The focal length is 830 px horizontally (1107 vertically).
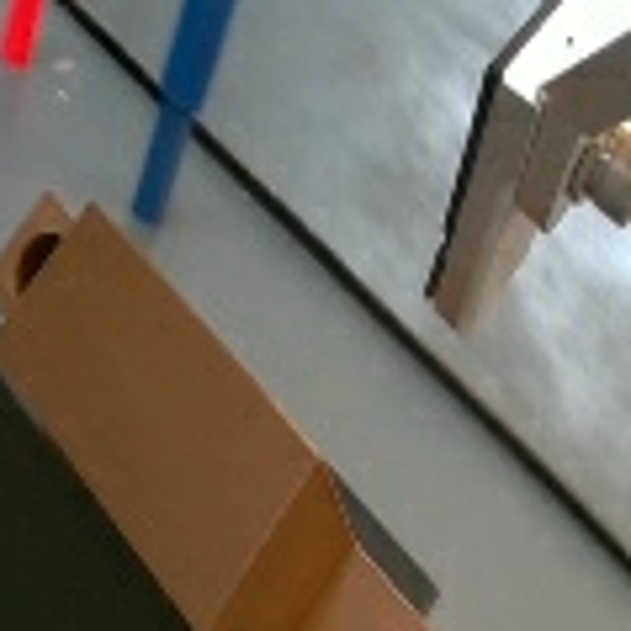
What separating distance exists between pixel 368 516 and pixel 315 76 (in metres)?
0.24

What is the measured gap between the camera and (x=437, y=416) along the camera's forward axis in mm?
370

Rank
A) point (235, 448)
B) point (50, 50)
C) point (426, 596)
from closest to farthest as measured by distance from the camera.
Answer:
point (235, 448) → point (426, 596) → point (50, 50)

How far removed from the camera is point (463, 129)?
42.1 centimetres

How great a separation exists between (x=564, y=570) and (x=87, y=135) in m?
0.25

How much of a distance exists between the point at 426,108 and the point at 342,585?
0.26 meters

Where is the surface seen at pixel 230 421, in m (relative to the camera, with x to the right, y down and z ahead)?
(-0.015, 0.014, 0.144)

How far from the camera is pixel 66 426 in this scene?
0.484 feet

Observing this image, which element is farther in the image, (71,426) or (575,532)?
(575,532)

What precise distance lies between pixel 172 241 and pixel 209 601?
0.24 m

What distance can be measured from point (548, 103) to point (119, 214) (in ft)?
0.91

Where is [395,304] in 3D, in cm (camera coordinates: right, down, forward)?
(3.6, -0.4, 39.7)

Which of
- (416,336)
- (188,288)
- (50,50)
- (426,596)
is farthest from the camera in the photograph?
(50,50)

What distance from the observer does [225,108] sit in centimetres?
43.6

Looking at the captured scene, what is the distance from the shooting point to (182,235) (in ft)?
1.20

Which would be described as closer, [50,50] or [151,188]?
[151,188]

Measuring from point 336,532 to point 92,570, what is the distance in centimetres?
5.3

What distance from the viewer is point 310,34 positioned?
0.45 m

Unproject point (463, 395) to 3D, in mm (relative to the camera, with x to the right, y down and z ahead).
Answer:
(66, 26, 386)

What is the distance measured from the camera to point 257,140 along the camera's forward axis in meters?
0.43

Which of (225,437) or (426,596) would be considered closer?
(225,437)

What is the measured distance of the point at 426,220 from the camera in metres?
0.41

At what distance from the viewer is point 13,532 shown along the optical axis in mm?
192
